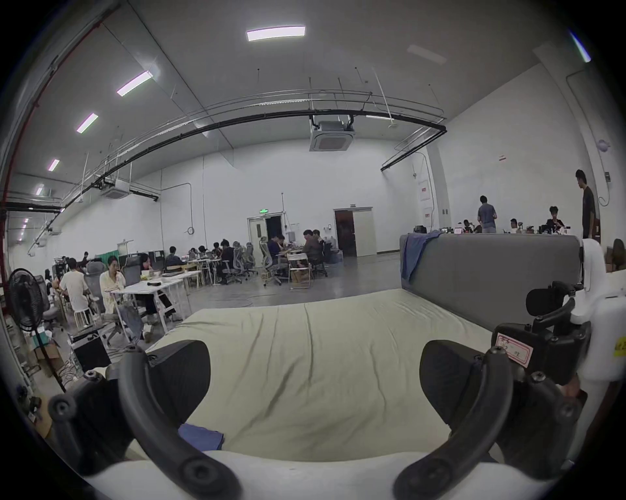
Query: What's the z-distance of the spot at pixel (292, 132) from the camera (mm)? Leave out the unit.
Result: 6540
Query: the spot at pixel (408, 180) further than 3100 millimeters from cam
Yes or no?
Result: Yes.
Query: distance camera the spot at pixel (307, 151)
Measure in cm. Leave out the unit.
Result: 730.0
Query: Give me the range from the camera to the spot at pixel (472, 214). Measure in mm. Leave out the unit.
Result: 5300
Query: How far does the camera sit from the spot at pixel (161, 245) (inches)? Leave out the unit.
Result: 273.1
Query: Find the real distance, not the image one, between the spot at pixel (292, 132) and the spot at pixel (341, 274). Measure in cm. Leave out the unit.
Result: 587.9
